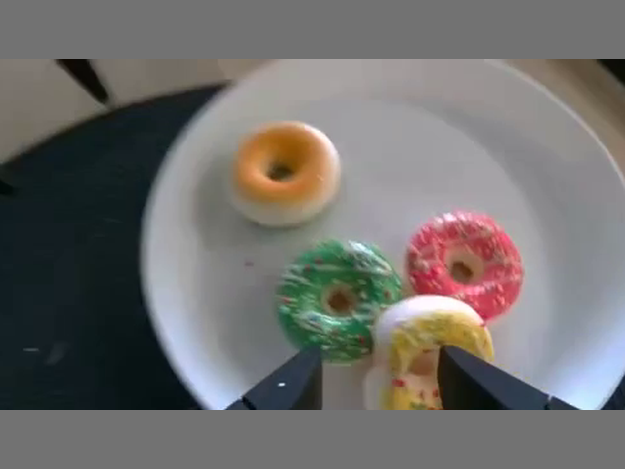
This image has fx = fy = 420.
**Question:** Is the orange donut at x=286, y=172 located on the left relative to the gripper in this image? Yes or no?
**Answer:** Yes

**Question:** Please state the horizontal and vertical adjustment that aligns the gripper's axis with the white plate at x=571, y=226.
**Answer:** Right 8.6 centimetres, up 2.0 centimetres

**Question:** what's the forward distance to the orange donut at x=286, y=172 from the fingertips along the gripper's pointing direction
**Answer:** 9.5 centimetres

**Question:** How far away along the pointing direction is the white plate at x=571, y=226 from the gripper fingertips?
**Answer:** 8.0 centimetres

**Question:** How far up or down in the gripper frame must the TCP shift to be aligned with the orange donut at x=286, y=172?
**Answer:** Up 4.0 centimetres

